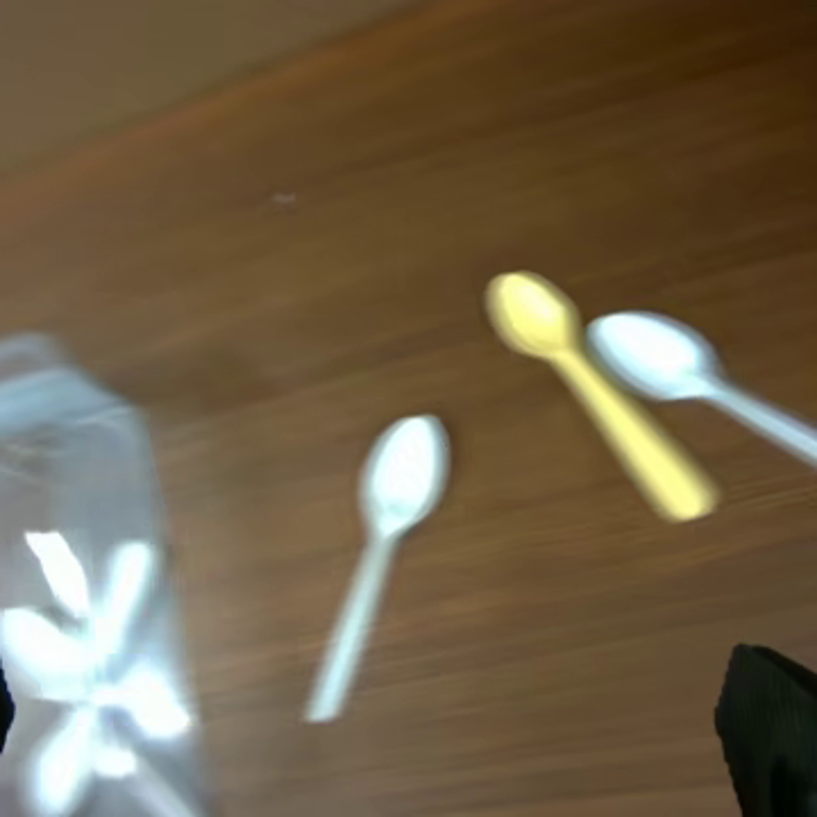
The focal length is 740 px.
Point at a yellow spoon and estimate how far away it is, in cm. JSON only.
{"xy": [532, 309], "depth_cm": 41.4}
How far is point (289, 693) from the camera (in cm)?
39.5
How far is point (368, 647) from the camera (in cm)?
39.1
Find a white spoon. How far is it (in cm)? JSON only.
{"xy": [652, 350], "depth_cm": 39.2}
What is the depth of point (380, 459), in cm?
41.4
